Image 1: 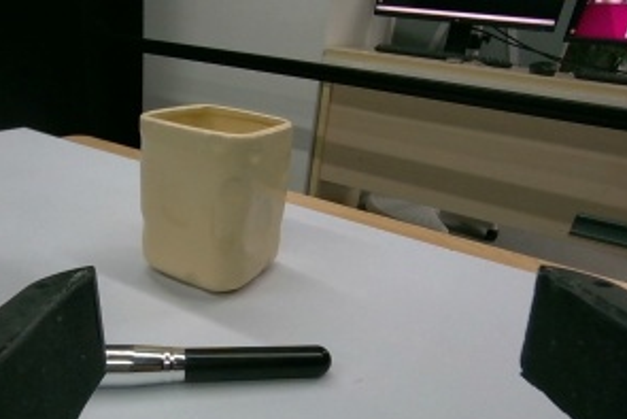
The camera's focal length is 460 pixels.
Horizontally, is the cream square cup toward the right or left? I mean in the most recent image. Left
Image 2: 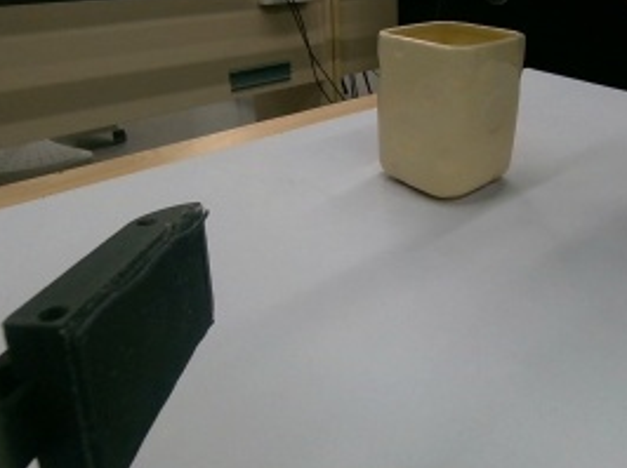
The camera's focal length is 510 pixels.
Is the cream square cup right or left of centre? Right
